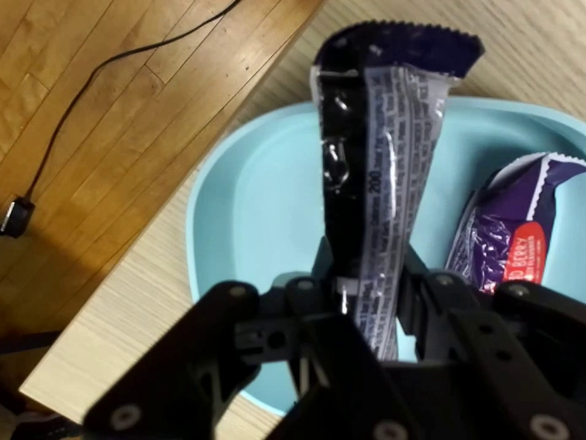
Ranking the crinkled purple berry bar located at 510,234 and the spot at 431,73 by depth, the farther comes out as the crinkled purple berry bar located at 510,234.
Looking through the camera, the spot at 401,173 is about 11.9 centimetres away.
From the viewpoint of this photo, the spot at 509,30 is 17.6 centimetres away.
